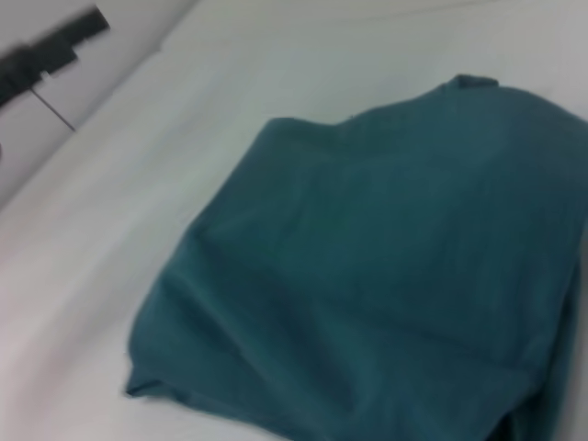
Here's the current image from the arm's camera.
Q1. what depth is point <118, 282> at
In centimetres, please.
A1. 49.5 centimeters

Q2. For this image, is point <63, 174> less than 40 centimeters away from the camera? True or false?
A2. False

Q3. From the camera, how far is point <40, 324>? In centimetres, please.
A3. 52.0 centimeters

Q4. Checking: how far is point <90, 229> from my camera right now? In centimetres, please.
A4. 59.9 centimeters

